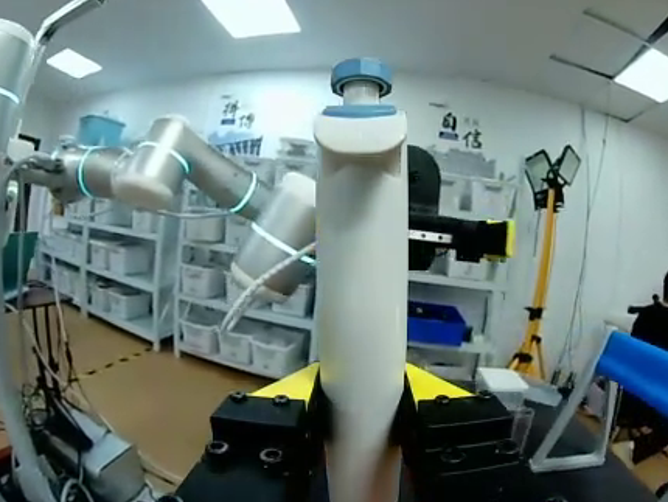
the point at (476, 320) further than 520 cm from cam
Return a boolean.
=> False
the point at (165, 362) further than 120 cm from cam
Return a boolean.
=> True
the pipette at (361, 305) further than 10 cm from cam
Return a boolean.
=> False
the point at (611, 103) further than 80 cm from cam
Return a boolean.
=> True
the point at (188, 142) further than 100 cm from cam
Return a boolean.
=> False
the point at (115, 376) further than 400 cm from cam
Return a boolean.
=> False
